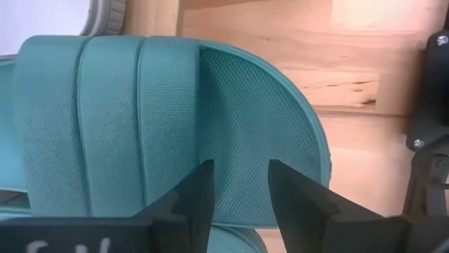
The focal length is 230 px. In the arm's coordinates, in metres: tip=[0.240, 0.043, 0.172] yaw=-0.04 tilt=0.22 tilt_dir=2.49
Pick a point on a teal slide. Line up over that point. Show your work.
Teal slide: pixel (127, 107)
Where the gripper would land: (246, 158)
Gap right in the picture ~ -0.055 m
Gap up in the picture ~ 0.028 m
Picture right, in the arm's axes = (cos(yaw), sin(yaw)) = (cos(-0.04), sin(-0.04)) = (0.999, -0.040)
Picture up, in the arm's axes = (-sin(yaw), cos(yaw)) = (0.040, 0.999)
Move = gap right * picture right + gap up * picture up = -0.055 * (0.999, -0.040) + 0.028 * (0.040, 0.999) = (-0.054, 0.030) m
New position = tip + move = (0.240, 0.043) + (-0.054, 0.030) = (0.186, 0.073) m
Length of the move = sqrt((-0.054)**2 + 0.030**2) = 0.062 m
Lined up to begin with (within 0.02 m)? 0.062 >= 0.02, so no
